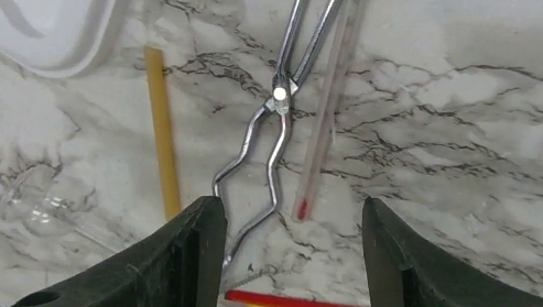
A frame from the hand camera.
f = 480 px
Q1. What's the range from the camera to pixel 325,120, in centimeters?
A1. 21.7

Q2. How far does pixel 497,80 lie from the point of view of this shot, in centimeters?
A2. 18.9

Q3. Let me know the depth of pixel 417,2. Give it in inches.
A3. 7.5

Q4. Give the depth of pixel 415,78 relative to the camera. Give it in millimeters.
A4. 200

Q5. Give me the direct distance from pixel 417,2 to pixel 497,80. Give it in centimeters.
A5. 4.6

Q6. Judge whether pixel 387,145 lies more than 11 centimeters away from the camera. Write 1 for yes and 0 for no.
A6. 1

